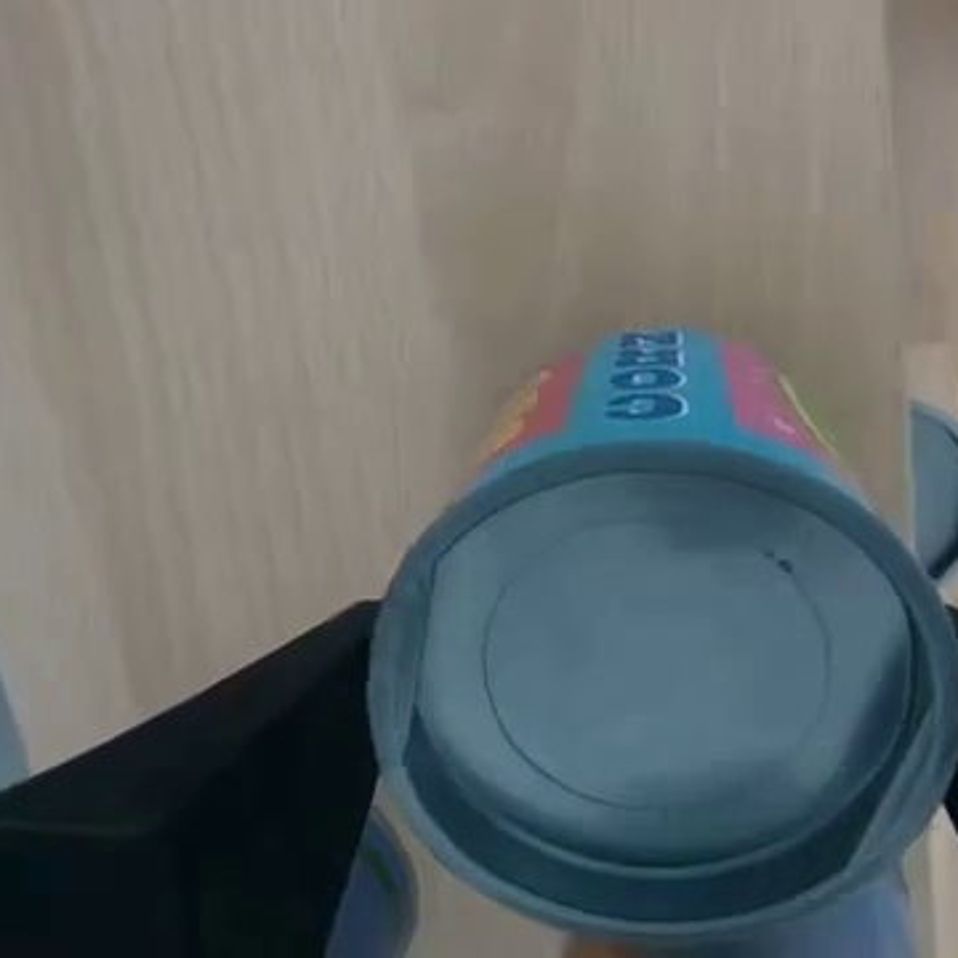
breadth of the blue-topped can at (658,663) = 59 mm
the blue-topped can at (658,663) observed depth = 93 mm
